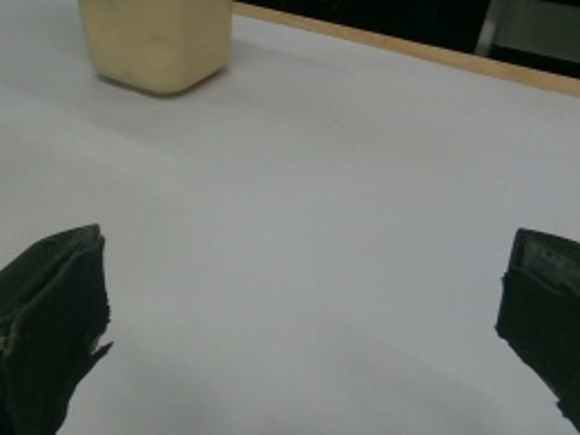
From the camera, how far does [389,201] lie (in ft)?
0.817

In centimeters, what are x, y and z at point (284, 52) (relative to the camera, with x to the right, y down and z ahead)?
(-0.5, -13.5, 40.1)

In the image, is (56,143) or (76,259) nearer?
(76,259)

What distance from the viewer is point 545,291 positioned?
0.085m

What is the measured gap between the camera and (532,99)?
35.9 cm

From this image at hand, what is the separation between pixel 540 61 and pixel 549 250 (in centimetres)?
173.0

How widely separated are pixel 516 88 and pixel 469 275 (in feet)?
0.729

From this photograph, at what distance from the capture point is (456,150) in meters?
0.295

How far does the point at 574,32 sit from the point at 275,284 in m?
1.613

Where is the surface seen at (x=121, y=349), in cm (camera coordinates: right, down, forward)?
(-6.0, 4.7, 16.8)

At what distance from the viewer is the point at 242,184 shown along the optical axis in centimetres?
25.3

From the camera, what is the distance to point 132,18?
28.9 centimetres

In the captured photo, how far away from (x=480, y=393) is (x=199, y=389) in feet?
0.312

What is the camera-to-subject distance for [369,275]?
0.681 ft

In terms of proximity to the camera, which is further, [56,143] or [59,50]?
[59,50]

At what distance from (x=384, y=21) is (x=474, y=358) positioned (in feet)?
6.012

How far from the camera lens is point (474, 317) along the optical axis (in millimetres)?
194

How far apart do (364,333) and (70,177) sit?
0.555ft

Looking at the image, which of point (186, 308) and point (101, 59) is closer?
point (186, 308)

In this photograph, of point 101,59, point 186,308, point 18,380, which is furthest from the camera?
point 101,59

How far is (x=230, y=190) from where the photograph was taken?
0.247 metres

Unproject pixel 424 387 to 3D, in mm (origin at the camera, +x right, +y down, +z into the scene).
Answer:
(46, 58, 168)

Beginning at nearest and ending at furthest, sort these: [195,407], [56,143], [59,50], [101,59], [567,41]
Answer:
[195,407] < [56,143] < [101,59] < [59,50] < [567,41]
